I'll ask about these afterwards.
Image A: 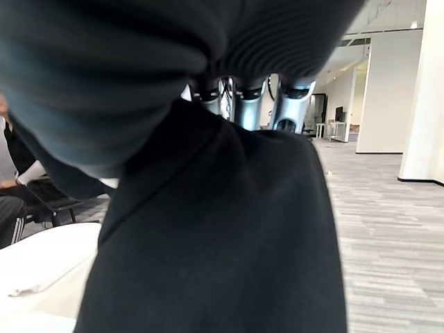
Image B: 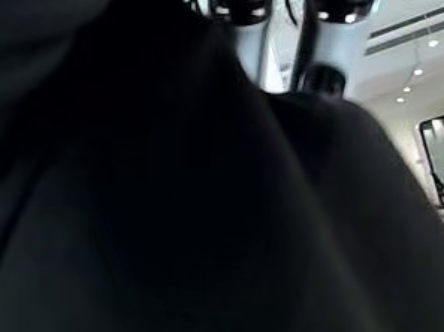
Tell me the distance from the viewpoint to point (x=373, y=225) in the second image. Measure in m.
0.068 m
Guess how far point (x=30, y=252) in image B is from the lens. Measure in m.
0.060 m
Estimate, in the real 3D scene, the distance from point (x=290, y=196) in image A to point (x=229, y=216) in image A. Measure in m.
0.021 m
